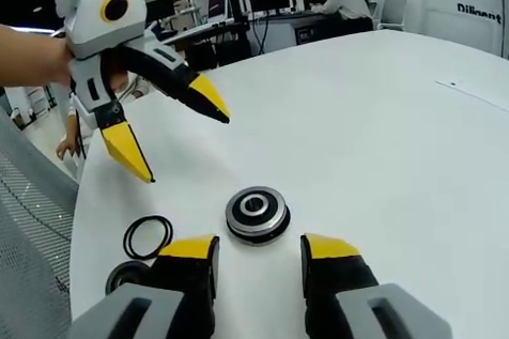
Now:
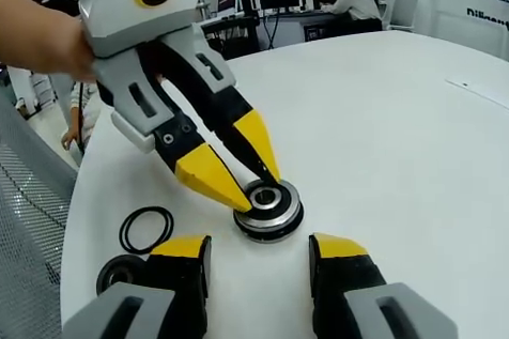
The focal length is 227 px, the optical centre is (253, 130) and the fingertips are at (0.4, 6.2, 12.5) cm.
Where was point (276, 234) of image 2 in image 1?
[265, 237]
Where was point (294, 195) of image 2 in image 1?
[280, 201]
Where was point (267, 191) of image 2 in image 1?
[256, 199]
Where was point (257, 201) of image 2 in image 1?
[246, 208]
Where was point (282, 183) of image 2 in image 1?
[269, 190]
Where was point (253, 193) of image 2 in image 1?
[243, 200]
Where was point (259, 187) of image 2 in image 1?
[248, 195]
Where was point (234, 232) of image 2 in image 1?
[227, 237]
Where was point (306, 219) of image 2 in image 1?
[294, 224]
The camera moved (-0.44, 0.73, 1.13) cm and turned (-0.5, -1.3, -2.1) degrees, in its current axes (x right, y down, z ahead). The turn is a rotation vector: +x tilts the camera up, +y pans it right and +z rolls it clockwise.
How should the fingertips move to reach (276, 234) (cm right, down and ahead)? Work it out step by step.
In image 1: (265, 237)
Lens distortion: small
With the camera's turn undone = (265, 237) rotated by (0.5, 1.3, 2.1) degrees = (266, 235)
Shift in x = 266 − 276 = -10 px
Pixels from centre = 266 − 253 = 13 px
Depth = (focal length × move right − pixels from centre × move ahead) / shift = (227 × (-0.44) − 13 × 1.13) / (-10) = (-99.88 − 14.69) / (-10) = -114.57 / (-10) = 11.5 cm
Right of the camera ≈ 1.3 cm
Down from the camera ≈ 5.7 cm
Offset = (right, down, depth) − fingertips = (1.3, 5.7, 11.5) − (0.4, 6.2, 12.5) = (0.9, -0.5, -1.0) cm
Is that point where the fingertips would close? yes
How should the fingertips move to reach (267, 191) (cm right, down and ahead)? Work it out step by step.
In image 1: (256, 199)
Lens distortion: small
With the camera's turn undone = (256, 199) rotated by (0.5, 1.3, 2.1) degrees = (259, 197)
Shift in x = 259 − 267 = -8 px, too small to triangulate
Depth by eye ≈ 13.7 cm
Right of the camera = (x − centre x) × depth / focal length = (267 − 253) × 13.7 / 227 = 0.8 cm
Down from the camera = (y − centre y) × depth / focal length = (191 − 130) × 13.7 / 227 = 3.7 cm
Offset = (right, down, depth) − fingertips = (0.8, 3.7, 13.7) − (0.4, 6.2, 12.5) = (0.4, -2.5, 1.2) cm
Is that point where the fingertips would close? no
